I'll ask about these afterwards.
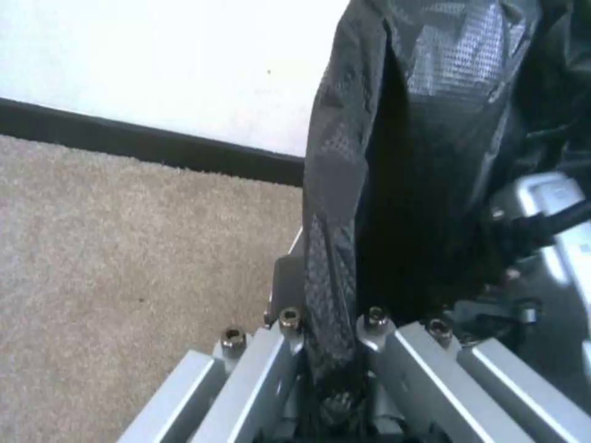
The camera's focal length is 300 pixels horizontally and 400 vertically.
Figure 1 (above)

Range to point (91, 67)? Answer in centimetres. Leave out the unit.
43.8
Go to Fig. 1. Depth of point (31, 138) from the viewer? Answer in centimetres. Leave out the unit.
49.9
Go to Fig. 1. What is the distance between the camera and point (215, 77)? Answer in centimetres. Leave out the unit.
45.7
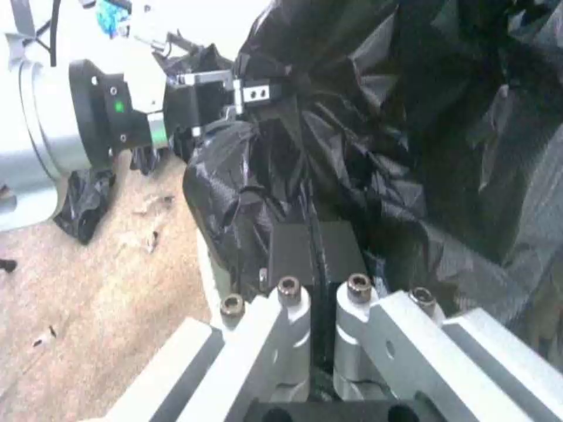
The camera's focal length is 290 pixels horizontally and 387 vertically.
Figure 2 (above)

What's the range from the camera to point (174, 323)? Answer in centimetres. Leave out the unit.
65.3
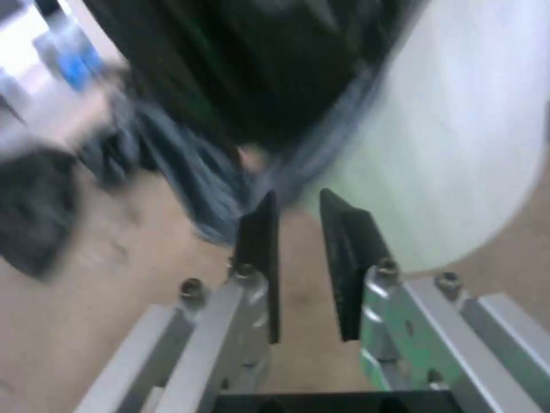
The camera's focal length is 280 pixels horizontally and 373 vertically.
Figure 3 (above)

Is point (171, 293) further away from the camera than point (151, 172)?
No.
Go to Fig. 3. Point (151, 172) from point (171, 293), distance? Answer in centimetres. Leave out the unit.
39.2
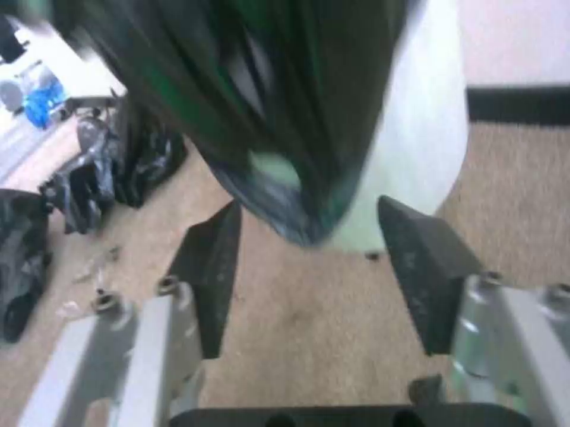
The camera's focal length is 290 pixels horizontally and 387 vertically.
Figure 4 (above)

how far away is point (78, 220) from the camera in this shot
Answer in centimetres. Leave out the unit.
76.6
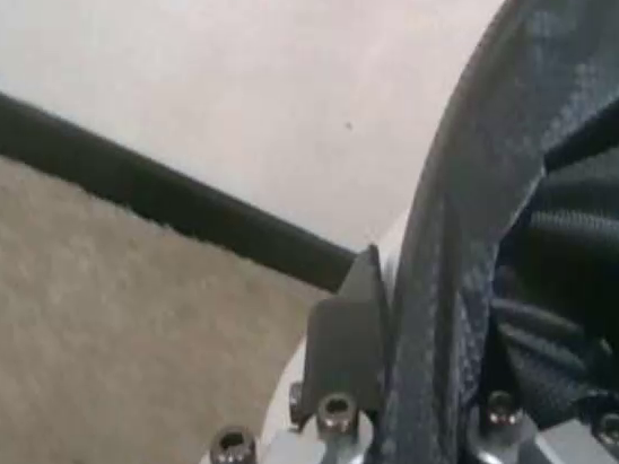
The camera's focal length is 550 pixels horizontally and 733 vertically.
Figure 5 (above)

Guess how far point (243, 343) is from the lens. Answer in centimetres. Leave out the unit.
56.6
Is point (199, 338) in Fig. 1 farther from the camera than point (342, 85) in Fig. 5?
No.
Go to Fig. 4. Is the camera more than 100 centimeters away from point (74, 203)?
No.
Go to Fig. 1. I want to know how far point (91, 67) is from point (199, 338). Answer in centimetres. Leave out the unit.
33.8
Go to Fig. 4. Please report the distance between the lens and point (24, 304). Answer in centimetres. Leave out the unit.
73.8
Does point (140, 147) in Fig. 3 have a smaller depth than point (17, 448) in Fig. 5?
No.
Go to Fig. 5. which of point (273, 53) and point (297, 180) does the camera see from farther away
point (297, 180)
